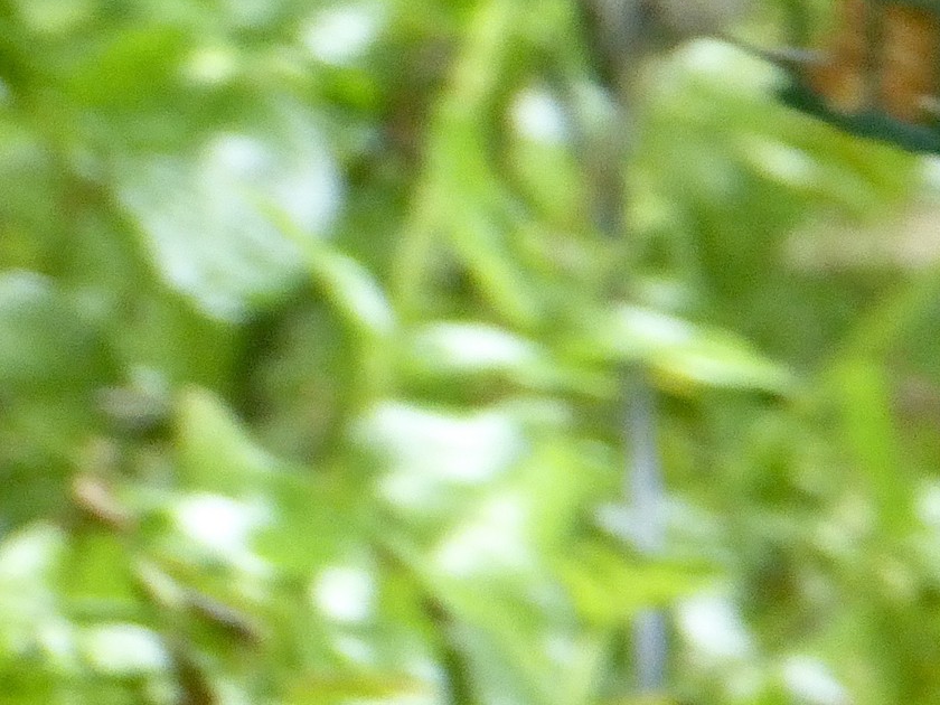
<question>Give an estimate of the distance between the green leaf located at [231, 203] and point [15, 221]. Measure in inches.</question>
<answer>It comes to 4.2 inches.</answer>
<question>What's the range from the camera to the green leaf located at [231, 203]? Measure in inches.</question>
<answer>That's 37.8 inches.</answer>
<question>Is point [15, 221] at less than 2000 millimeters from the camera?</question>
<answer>yes</answer>
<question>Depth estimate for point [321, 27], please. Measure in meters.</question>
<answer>Roughly 0.994 meters from the viewpoint.</answer>
